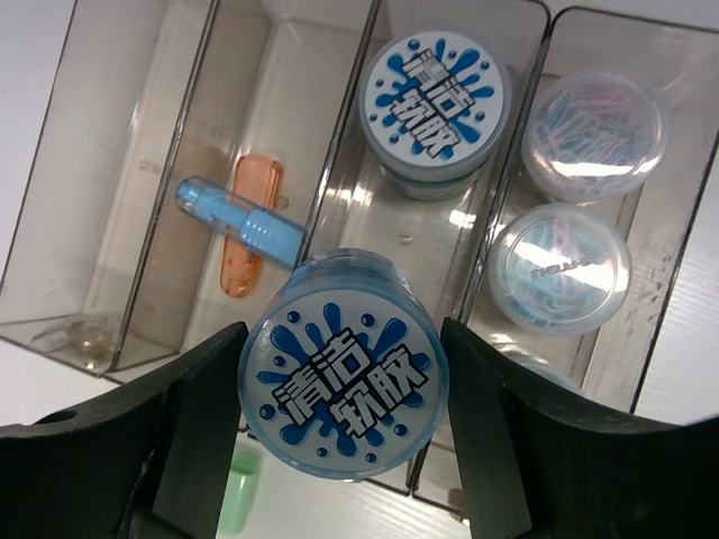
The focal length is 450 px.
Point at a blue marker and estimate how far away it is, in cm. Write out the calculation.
Location: (267, 235)
Edges: (230, 236), (248, 201)
Size in the image = √((248 − 230)² + (236 − 201)²) = 39 px
Actual size ≈ 2.1 cm
Depth = focal length × actual size ÷ size in the image = 450 × 2.1 ÷ 39 = 24.2 cm
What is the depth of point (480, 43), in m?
0.185
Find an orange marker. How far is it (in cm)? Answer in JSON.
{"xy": [258, 173], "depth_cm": 25.7}
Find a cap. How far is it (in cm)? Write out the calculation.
Location: (560, 266)
Edges: (490, 257), (629, 280)
Size in the image = √((629 − 490)² + (280 − 257)²) = 141 px
Actual size ≈ 5.9 cm
Depth = focal length × actual size ÷ size in the image = 450 × 5.9 ÷ 141 = 18.8 cm
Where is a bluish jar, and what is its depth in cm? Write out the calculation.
Location: (345, 376)
Edges: (265, 313), (436, 427)
Size in the image = √((436 − 265)² + (427 − 313)²) = 206 px
Actual size ≈ 5.5 cm
Depth = focal length × actual size ÷ size in the image = 450 × 5.5 ÷ 206 = 12.0 cm
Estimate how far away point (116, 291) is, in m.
0.289
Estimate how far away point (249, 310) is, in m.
0.272
